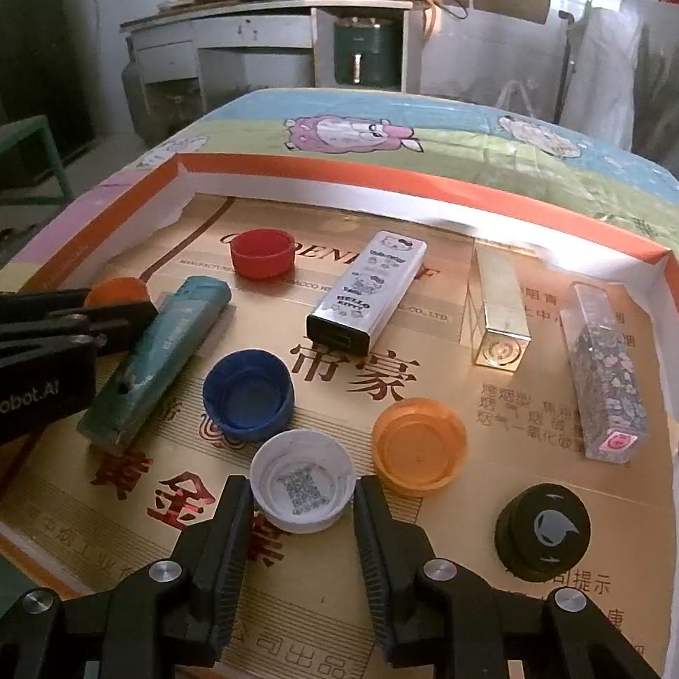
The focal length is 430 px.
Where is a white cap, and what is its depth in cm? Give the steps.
Location: (304, 477)
Endpoints: (280, 434), (326, 526)
Span in pixels = √((326 − 280)² + (526 − 434)²) = 103 px
Physical span ≈ 3.0 cm
Depth = focal length × physical span / span in pixels = 430 × 3.0 / 103 = 12.5 cm
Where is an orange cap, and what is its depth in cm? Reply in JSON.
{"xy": [420, 442], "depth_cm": 12.9}
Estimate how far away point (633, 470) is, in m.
0.125
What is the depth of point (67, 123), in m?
1.982
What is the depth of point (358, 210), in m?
0.228
